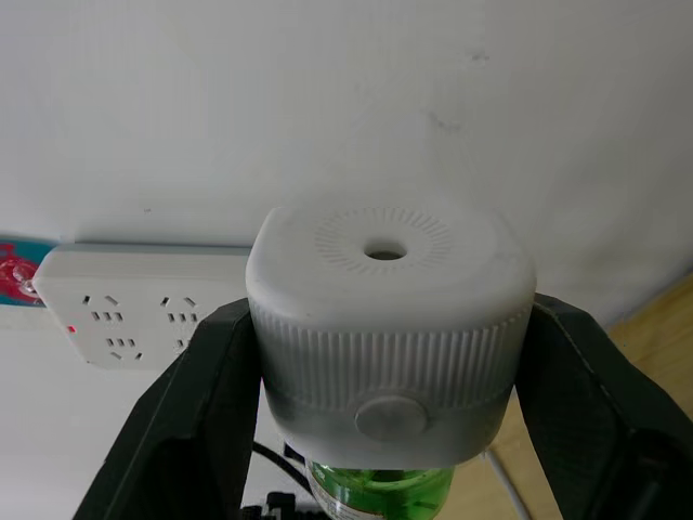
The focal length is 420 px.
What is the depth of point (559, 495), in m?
0.074
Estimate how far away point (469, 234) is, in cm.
8.7
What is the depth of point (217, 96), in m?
0.167
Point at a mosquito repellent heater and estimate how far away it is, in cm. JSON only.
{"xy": [390, 302], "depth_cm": 6.9}
